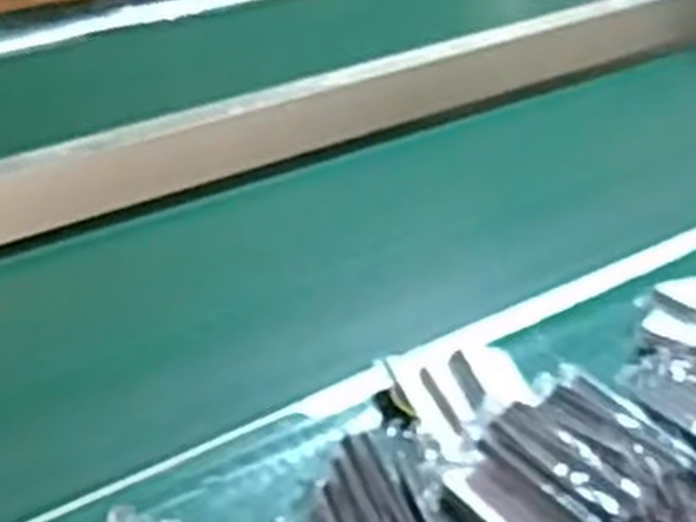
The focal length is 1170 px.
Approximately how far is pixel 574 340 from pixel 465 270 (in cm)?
11.3

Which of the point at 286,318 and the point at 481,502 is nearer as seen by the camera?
the point at 481,502

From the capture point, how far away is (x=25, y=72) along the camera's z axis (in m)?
1.020

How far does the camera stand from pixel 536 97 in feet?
3.370

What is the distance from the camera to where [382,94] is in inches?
36.88

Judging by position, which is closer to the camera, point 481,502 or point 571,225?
point 481,502

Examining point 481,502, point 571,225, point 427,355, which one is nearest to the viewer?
point 481,502

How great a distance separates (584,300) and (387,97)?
24.7 centimetres

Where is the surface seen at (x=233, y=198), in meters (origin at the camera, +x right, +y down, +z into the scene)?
(-0.087, -0.047, 0.872)

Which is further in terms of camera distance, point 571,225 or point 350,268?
point 571,225

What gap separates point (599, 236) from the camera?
0.912 m

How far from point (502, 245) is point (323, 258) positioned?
14.4cm

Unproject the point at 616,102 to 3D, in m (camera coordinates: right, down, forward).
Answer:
(0.242, -0.144, 1.061)

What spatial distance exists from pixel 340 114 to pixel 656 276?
266mm

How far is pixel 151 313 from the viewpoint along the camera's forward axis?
782mm

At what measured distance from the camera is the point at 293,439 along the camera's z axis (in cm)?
68.4

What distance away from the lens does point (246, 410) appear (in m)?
0.721

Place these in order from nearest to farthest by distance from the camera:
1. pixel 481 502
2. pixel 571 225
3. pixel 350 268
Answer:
pixel 481 502 < pixel 350 268 < pixel 571 225

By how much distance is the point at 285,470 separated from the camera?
2.191ft

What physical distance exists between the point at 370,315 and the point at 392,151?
19.8 centimetres

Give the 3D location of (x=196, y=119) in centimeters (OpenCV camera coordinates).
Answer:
(-11.2, -10.4, 85.2)

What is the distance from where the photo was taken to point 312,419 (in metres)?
0.697

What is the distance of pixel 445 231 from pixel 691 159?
0.263 metres
